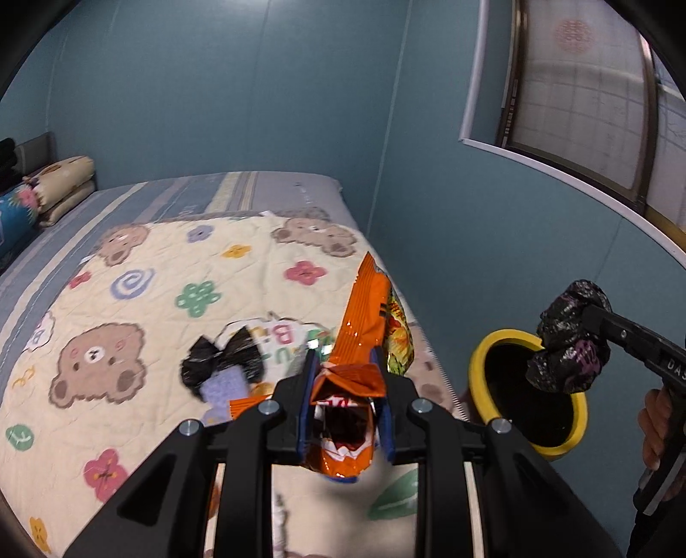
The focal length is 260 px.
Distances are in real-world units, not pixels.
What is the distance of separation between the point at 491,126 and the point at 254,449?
1170mm

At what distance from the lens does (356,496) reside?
0.228m

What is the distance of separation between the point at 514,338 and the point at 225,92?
1.792 metres

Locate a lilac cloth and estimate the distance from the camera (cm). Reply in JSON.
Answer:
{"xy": [225, 389], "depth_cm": 29.1}

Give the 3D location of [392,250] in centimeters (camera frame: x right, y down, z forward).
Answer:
(28.9, -23.4, 148.9)

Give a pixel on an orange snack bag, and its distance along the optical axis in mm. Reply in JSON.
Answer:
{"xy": [362, 317], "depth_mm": 142}

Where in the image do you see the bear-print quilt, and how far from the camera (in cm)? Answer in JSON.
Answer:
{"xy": [129, 300], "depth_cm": 41.2}

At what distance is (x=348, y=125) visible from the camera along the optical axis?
1416 millimetres

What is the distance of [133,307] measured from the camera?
0.401m

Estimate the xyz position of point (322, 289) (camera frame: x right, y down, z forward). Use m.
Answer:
(-0.040, -0.005, 0.517)

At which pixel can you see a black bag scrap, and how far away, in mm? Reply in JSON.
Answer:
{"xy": [223, 365], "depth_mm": 320}

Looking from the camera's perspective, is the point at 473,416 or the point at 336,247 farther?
the point at 336,247

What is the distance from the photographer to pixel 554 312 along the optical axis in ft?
0.491

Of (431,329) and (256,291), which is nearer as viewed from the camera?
(256,291)

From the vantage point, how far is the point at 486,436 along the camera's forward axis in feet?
0.211

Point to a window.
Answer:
(592, 107)

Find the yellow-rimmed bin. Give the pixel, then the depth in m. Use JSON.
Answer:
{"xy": [480, 365], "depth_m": 0.369}

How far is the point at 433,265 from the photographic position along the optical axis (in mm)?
1076

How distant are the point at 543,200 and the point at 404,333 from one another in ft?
2.114

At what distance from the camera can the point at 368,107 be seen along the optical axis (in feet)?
4.444

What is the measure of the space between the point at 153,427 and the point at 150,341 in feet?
0.528

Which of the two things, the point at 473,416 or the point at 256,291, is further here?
the point at 256,291

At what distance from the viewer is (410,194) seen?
4.130ft
